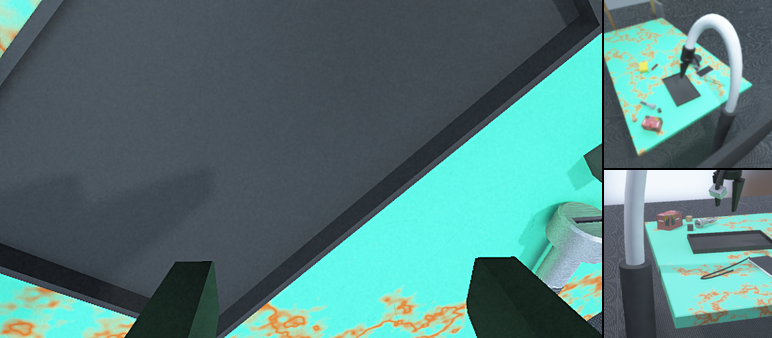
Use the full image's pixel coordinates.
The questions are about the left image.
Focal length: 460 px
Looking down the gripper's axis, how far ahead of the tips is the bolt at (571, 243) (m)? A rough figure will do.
0.15
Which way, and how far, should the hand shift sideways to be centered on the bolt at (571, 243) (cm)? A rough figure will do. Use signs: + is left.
-16
